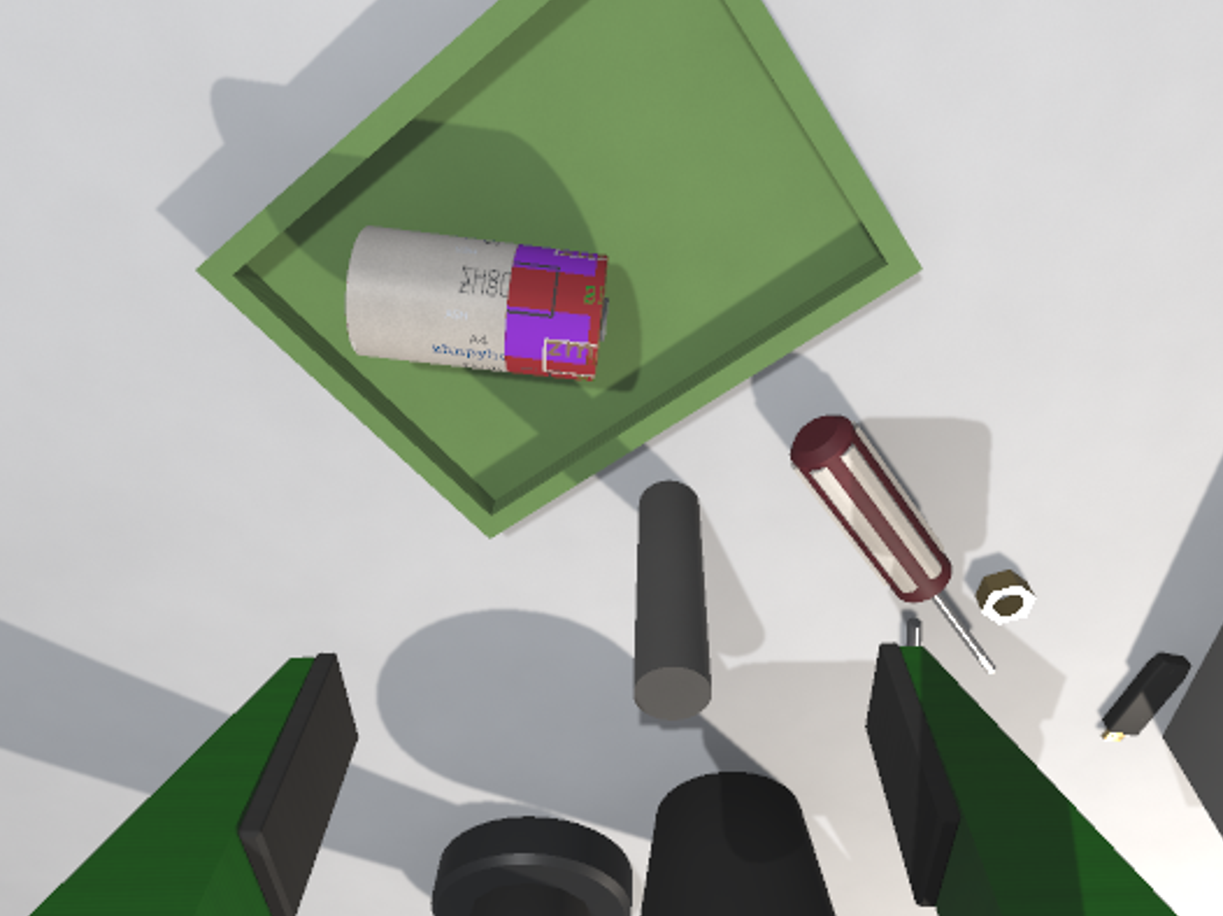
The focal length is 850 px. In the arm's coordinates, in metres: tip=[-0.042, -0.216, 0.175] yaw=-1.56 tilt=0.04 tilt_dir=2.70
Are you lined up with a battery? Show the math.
Battery: pixel (475, 303)
Where the gripper would land: (635, 282)
Gap right in the image ≈ -0.038 m
Gap up in the image ≈ 0.008 m (measured parallel to the ground, though from here the point appears below the landing spot)
Image right, in the arm's axes = (cos(yaw), sin(yaw)) = (cos(-1.56), sin(-1.56)) = (0.011, -1.000)
Image up, in the arm's axes = (-sin(yaw), cos(yaw)) = (1.000, 0.011)
Move = gap right · image right + gap up · image up = -0.038 · (0.011, -1.000) + 0.008 · (1.000, 0.011) = (0.008, 0.038) m
Target = tip + move = (-0.042, -0.216) + (0.008, 0.038) = (-0.034, -0.178) m
Distance to move = √(0.008² + 0.038²) = 0.039 m
Lined up (within 0.02 m)? 0.039 ≥ 0.02, so no
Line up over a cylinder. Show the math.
Cylinder: pixel (670, 605)
Where the gripper would land: (635, 282)
Gap right in the image ≈ 0.009 m
Gap up in the image ≈ -0.069 m
Image right, in the arm's axes = (cos(yaw), sin(yaw)) = (cos(-1.56), sin(-1.56)) = (0.011, -1.000)
Image up, in the arm's axes = (-sin(yaw), cos(yaw)) = (1.000, 0.011)
Move = gap right · image right + gap up · image up = 0.009 · (0.011, -1.000) + (-0.069) · (1.000, 0.011) = (-0.069, -0.010) m
Target = tip + move = (-0.042, -0.216) + (-0.069, -0.010) = (-0.111, -0.226) m
Distance to move = √((-0.069)² + (-0.010)²) = 0.070 m
Already lined up (within 0.02 m)? 0.070 ≥ 0.02, so no
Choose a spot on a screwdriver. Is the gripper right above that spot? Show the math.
Screwdriver: pixel (877, 517)
Where the gripper would land: (635, 282)
Gap right in the image ≈ 0.072 m
Gap up in the image ≈ -0.068 m
Image right, in the arm's axes = (cos(yaw), sin(yaw)) = (cos(-1.56), sin(-1.56)) = (0.011, -1.000)
Image up, in the arm's axes = (-sin(yaw), cos(yaw)) = (1.000, 0.011)
Move = gap right · image right + gap up · image up = 0.072 · (0.011, -1.000) + (-0.068) · (1.000, 0.011) = (-0.067, -0.073) m
Target = tip + move = (-0.042, -0.216) + (-0.067, -0.073) = (-0.109, -0.289) m
Distance to move = √((-0.067)² + (-0.073)²) = 0.099 m
Lined up (within 0.02 m)? 0.099 ≥ 0.02, so no
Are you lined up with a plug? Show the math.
Plug: pixel (1145, 696)
Where the gripper would land: (635, 282)
Gap right in the image ≈ 0.190 m
Gap up in the image ≈ -0.167 m
Image right, in the arm's axes = (cos(yaw), sin(yaw)) = (cos(-1.56), sin(-1.56)) = (0.011, -1.000)
Image up, in the arm's axes = (-sin(yaw), cos(yaw)) = (1.000, 0.011)
Move = gap right · image right + gap up · image up = 0.190 · (0.011, -1.000) + (-0.167) · (1.000, 0.011) = (-0.165, -0.192) m
Target = tip + move = (-0.042, -0.216) + (-0.165, -0.192) = (-0.207, -0.408) m
Distance to move = √((-0.165)² + (-0.192)²) = 0.253 m
Lined up (within 0.02 m)? 0.253 ≥ 0.02, so no
